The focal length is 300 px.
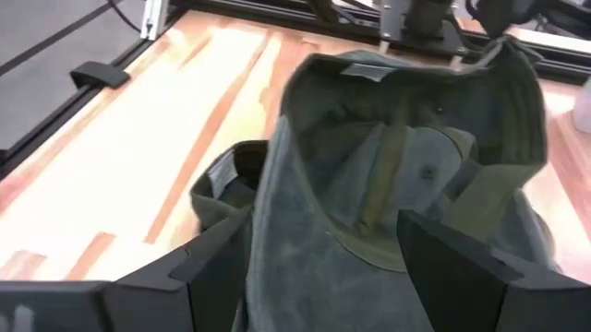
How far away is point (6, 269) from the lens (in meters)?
0.197

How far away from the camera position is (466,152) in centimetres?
22.0

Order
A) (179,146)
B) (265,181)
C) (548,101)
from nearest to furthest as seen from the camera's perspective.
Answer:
(265,181) < (179,146) < (548,101)

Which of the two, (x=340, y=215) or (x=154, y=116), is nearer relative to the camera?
(x=340, y=215)

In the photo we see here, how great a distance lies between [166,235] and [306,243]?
0.397ft

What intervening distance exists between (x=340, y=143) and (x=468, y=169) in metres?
0.095

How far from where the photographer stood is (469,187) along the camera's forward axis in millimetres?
211

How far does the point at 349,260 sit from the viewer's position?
176 millimetres

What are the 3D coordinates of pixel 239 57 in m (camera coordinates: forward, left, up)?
(0.393, 0.075, 0.145)

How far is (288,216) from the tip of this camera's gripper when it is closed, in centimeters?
4.9

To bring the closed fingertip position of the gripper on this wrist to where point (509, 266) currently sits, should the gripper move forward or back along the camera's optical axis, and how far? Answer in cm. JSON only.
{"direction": "back", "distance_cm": 4.6}

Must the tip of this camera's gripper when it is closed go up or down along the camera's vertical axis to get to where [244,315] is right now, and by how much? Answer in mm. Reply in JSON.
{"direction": "down", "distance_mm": 43}

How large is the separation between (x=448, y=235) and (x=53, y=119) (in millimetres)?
353

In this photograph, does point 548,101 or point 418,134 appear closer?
point 418,134

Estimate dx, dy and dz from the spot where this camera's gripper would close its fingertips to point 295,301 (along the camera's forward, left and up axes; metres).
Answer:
(0.034, 0.011, -0.046)

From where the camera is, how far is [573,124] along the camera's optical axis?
1.212 ft

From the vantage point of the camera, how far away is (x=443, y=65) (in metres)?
0.430

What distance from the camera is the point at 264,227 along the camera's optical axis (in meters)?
0.138

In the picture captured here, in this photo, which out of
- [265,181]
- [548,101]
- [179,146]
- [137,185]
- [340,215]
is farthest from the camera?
[548,101]

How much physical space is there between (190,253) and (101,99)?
0.318 meters

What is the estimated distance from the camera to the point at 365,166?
8.84 inches

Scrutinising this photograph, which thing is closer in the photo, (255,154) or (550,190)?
(255,154)

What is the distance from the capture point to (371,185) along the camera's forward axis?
0.217 m

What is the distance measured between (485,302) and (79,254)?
243 mm

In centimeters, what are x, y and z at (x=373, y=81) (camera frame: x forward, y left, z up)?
(21.7, -5.6, 6.2)

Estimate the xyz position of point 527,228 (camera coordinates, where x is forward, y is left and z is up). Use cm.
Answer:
(17.2, -13.5, -3.6)

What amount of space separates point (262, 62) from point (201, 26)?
12.7 centimetres
